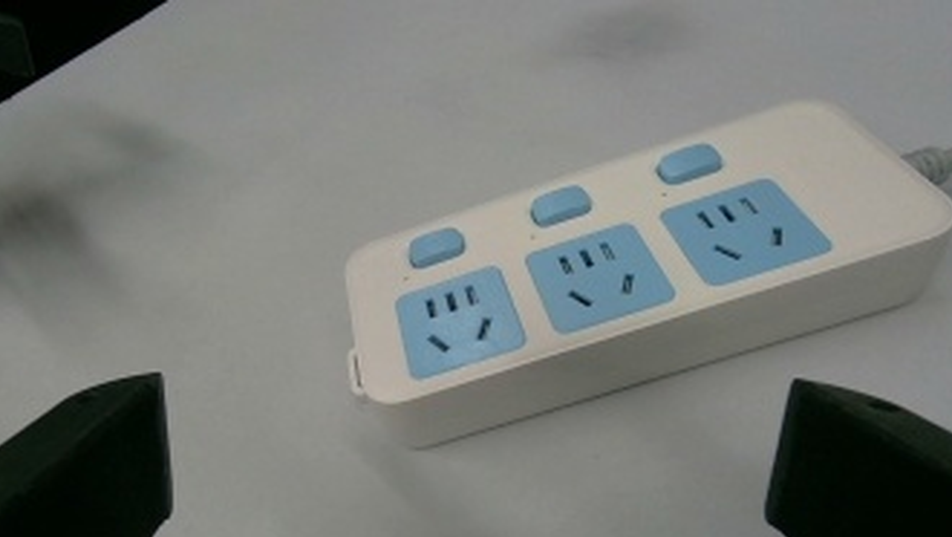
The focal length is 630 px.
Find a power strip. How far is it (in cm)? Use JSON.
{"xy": [662, 267], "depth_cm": 17.6}
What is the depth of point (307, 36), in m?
0.407
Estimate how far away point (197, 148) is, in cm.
36.3
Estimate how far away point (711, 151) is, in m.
0.195
